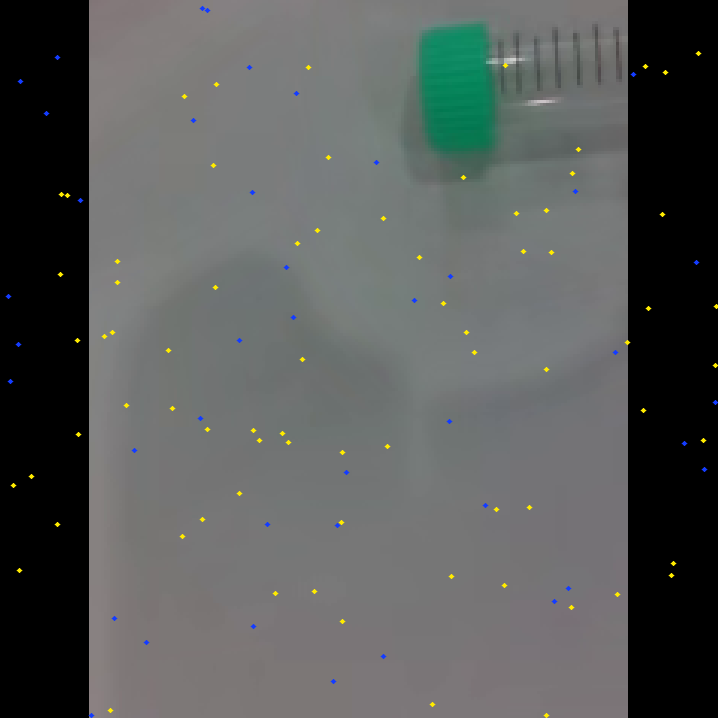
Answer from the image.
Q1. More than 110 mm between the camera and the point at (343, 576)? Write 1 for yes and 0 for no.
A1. 1

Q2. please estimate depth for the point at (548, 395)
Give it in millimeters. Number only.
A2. 231

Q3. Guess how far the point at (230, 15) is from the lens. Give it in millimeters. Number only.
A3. 266

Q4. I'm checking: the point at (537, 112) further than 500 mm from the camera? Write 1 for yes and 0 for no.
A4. 0

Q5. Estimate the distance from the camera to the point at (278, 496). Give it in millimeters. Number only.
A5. 240

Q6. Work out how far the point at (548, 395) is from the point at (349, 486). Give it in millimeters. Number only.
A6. 46

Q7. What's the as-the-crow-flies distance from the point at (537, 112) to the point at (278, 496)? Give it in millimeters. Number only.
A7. 99

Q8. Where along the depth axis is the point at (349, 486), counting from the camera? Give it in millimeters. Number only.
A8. 237

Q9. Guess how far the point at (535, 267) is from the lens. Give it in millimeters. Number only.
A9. 237

